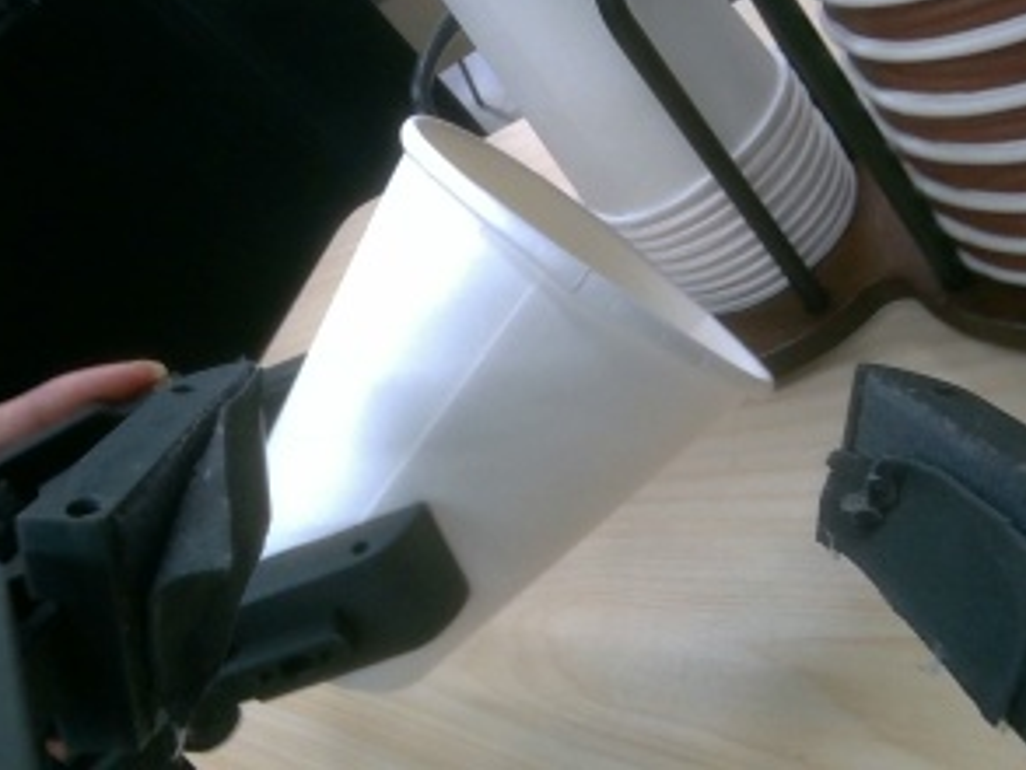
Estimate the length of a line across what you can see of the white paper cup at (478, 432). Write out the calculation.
Real span: about 6.0 cm
Edge pixels: (346, 277), (572, 541)
Apparent span = sqrt((572 - 346)^2 + (541 - 277)^2) = 348 px
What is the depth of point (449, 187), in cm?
10.8
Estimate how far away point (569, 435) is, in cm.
11.5
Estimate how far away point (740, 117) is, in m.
0.208
